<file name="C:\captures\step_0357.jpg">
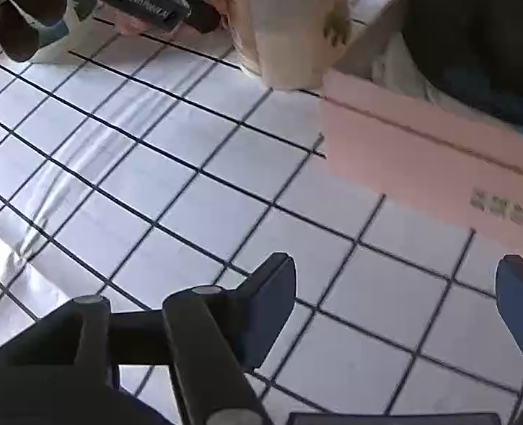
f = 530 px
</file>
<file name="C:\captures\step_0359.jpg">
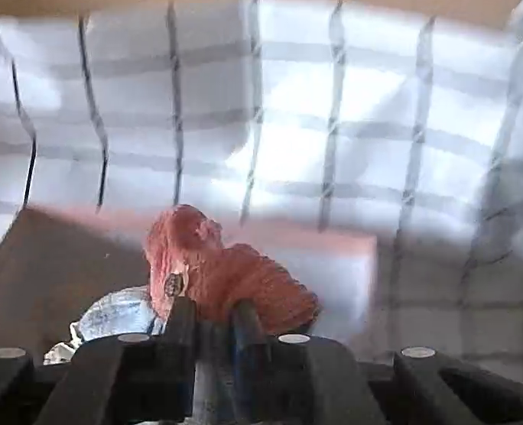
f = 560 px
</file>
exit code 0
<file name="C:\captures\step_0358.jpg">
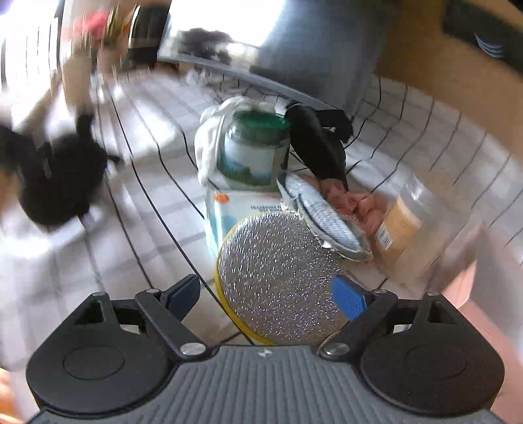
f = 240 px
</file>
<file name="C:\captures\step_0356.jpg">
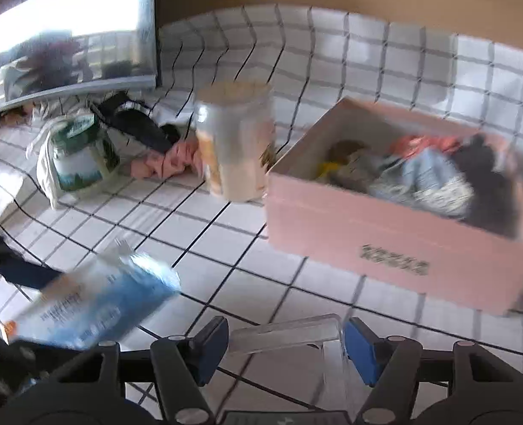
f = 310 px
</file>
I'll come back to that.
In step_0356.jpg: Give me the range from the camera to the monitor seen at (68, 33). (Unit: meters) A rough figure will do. 0.40 meters
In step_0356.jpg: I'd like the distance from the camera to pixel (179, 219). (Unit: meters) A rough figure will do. 0.29 meters
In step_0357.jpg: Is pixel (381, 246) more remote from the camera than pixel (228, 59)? No
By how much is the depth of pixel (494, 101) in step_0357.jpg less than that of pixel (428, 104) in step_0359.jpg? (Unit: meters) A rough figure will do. 0.06 meters
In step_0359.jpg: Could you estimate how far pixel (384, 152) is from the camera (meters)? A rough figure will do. 0.31 meters
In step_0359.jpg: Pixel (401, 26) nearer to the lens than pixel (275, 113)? Yes
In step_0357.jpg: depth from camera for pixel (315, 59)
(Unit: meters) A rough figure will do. 0.30 meters
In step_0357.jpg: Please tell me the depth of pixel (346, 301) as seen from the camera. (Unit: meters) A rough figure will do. 0.24 meters
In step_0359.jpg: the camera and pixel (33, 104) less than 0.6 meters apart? Yes
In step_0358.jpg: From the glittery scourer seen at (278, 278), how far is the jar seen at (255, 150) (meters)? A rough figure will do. 0.13 meters
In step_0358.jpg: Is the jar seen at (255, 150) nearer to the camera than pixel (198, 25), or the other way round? The jar seen at (255, 150)
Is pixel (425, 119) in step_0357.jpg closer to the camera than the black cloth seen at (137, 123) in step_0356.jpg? Yes
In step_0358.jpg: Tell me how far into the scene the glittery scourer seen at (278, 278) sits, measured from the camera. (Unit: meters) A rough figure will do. 0.16 meters
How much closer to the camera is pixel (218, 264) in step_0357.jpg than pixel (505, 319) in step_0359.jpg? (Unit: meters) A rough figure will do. 0.07 meters
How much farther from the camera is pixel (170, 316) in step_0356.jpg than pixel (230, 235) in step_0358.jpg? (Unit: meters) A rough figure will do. 0.04 meters
